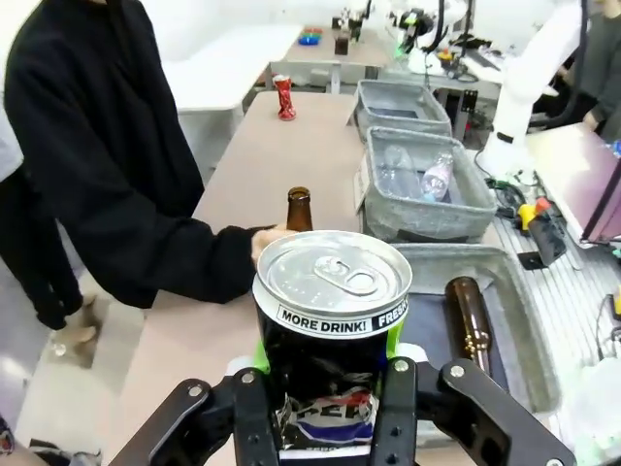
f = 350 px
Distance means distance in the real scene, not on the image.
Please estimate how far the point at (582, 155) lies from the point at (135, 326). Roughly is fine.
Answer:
roughly 198 cm
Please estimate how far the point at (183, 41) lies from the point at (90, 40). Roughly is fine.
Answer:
roughly 250 cm
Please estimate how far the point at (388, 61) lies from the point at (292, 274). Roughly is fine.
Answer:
roughly 207 cm
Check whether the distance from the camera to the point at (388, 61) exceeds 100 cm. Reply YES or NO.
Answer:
YES
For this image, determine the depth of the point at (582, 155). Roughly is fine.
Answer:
roughly 97 cm
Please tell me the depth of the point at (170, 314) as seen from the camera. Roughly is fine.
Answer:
roughly 50 cm
